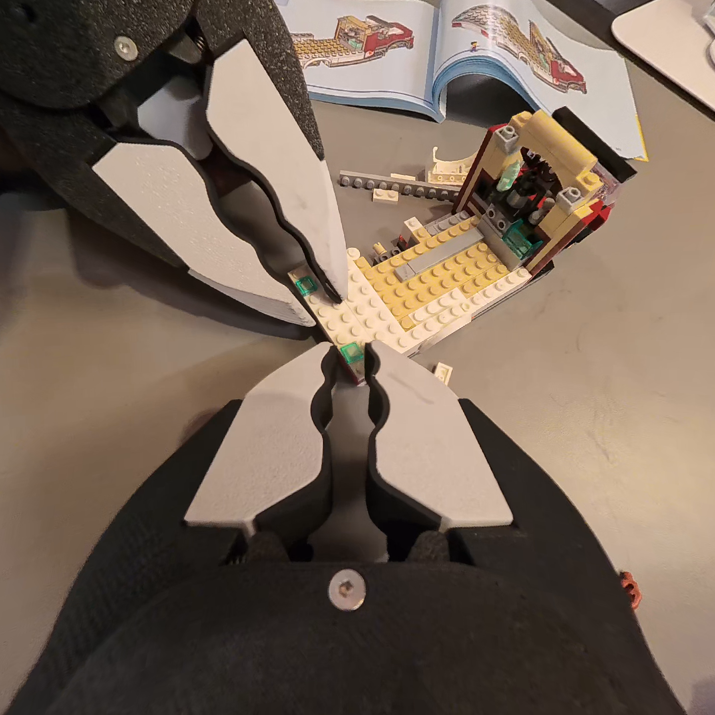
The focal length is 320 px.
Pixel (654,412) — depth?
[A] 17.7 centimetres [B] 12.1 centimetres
A
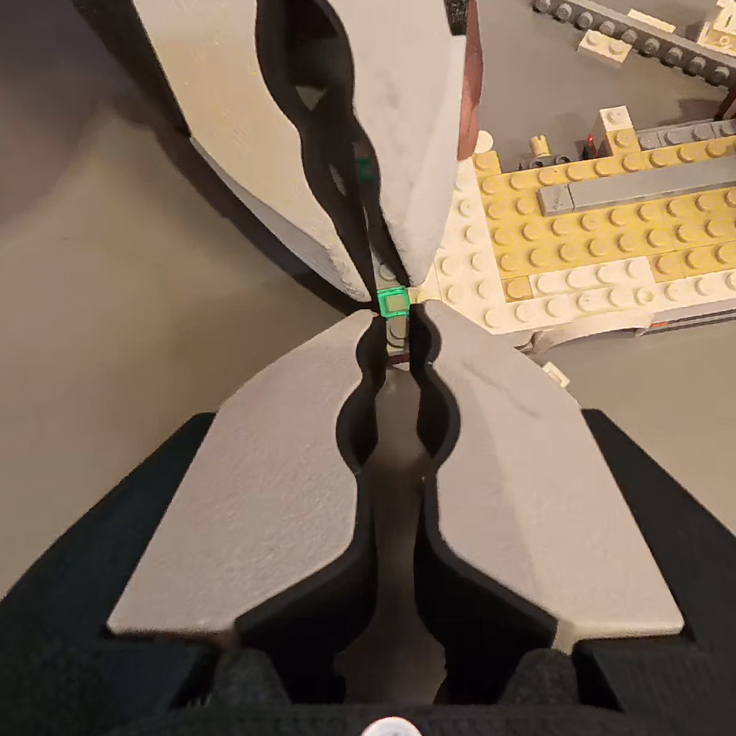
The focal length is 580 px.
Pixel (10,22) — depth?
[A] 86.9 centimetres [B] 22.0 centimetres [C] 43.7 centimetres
B
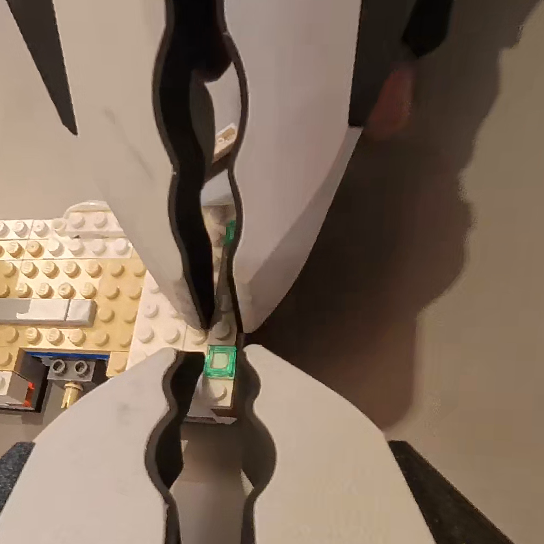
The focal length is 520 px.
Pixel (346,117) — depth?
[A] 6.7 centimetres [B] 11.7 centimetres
B
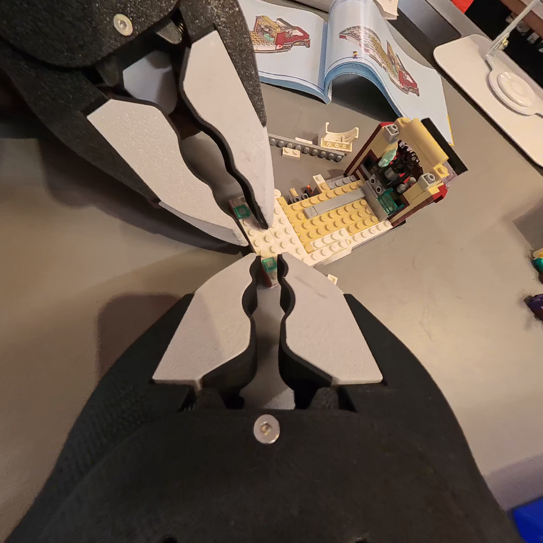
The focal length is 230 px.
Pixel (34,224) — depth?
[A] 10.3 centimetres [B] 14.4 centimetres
B
